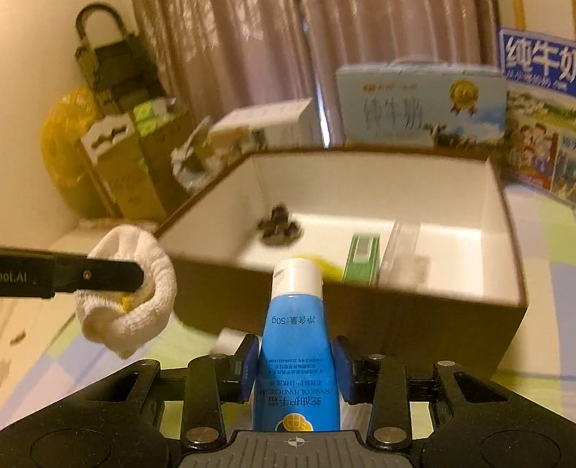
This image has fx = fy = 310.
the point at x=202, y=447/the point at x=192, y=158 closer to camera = point at x=202, y=447
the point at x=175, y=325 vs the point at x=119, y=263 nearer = point at x=119, y=263
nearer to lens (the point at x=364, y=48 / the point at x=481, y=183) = point at x=481, y=183
